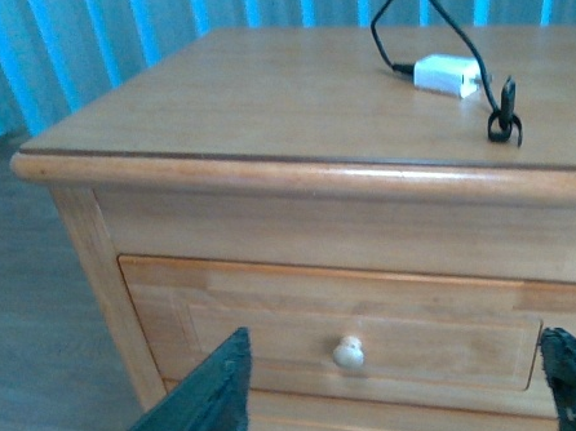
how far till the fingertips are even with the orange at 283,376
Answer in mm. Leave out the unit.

orange not visible

Say whether the topmost drawer at 360,329 is less than 200 mm from the pincer tips. Answer yes or no.

no

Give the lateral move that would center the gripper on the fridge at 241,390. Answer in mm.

no fridge visible

how do i move the hand so it points straight at the small round pale knob at 348,354, left/right and up/down
Answer in mm.

9 to the left and 218 down

